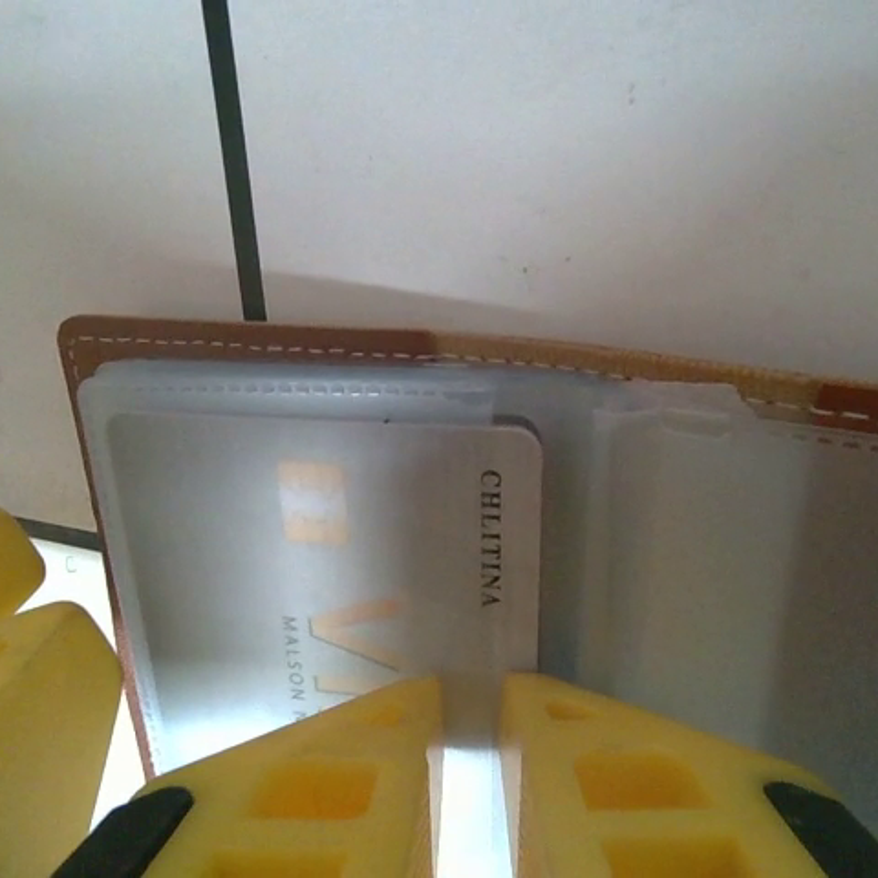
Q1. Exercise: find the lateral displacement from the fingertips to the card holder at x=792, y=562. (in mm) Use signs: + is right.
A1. 36

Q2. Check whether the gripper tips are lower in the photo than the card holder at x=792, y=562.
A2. yes

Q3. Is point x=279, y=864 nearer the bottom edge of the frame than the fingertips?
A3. yes

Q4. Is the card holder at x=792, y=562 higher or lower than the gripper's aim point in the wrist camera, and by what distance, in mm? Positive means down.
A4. -24

